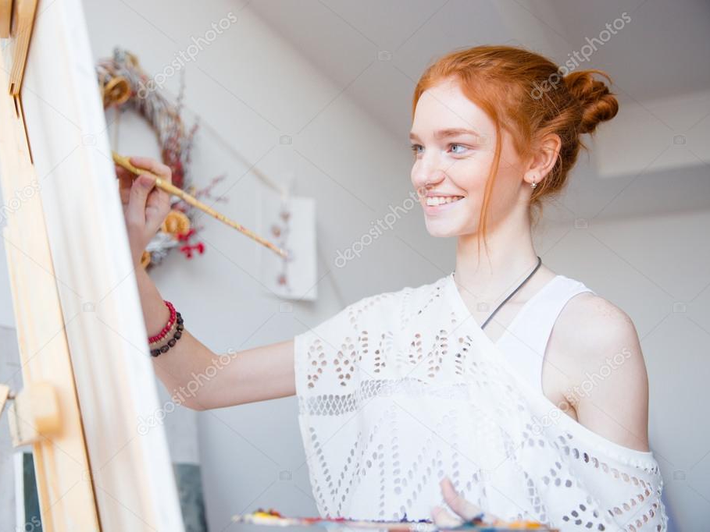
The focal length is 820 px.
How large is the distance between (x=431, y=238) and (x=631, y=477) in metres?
2.25

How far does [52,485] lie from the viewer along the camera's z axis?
873 mm

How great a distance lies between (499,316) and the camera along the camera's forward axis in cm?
135

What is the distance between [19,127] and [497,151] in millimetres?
742

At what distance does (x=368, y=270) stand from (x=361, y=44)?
82cm

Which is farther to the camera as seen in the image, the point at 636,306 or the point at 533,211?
the point at 636,306

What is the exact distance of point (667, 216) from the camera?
10.5 ft

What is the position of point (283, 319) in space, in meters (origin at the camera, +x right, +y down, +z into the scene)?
(-0.23, 0.17, 2.58)

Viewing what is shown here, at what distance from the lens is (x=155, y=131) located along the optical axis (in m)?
2.17

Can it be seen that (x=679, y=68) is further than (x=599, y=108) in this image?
Yes

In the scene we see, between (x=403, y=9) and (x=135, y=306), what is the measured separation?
198cm

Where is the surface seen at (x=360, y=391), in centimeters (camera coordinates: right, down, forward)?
(1, 21, 138)

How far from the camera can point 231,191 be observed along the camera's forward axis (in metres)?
2.46

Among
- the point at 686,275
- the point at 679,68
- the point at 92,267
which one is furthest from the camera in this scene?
the point at 686,275

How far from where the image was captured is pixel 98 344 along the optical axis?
769 millimetres

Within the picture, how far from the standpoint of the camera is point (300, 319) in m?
2.65

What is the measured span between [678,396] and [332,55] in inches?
72.0

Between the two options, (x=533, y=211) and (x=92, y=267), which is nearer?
(x=92, y=267)

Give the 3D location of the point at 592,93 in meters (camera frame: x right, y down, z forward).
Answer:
(0.43, -0.32, 1.50)

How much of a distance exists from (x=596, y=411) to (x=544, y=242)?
2.20 metres

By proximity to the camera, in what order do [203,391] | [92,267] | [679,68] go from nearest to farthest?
1. [92,267]
2. [203,391]
3. [679,68]

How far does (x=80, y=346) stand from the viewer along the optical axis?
856 millimetres

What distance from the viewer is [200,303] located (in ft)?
7.46
